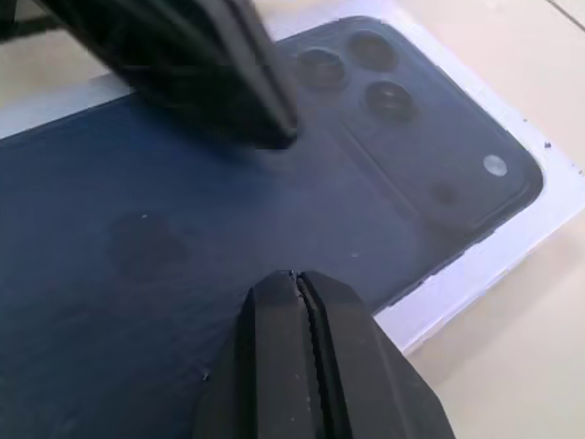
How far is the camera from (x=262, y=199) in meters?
0.115

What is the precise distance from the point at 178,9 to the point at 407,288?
0.245ft

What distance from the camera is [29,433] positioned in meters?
0.079

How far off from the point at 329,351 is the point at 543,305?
10.4 centimetres

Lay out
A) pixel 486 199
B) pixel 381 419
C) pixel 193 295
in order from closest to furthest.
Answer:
1. pixel 381 419
2. pixel 193 295
3. pixel 486 199

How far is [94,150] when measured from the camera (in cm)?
11.1

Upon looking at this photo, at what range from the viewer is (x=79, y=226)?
0.101 meters

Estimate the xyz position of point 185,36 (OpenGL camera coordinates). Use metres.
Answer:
(-0.022, 0.037, -0.106)

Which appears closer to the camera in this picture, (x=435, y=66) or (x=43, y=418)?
(x=43, y=418)

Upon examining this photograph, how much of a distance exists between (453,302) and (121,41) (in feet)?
0.309

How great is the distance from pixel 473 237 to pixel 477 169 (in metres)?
0.020

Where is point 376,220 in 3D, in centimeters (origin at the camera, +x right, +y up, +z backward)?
(1.9, 0.0, -12.2)

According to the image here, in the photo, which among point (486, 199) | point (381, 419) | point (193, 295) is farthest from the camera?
point (486, 199)

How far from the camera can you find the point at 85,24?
0.380 feet

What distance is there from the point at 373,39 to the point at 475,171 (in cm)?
4.7

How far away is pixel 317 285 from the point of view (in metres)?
0.085

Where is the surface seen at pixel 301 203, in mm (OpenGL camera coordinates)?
(2, 3, -118)

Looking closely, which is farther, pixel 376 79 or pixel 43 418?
pixel 376 79

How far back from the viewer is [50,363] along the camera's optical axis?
0.280 ft

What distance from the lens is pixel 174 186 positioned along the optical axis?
11.1 centimetres

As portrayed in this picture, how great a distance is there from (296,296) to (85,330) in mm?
40

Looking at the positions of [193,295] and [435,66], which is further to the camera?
[435,66]

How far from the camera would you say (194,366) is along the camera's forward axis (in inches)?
3.57
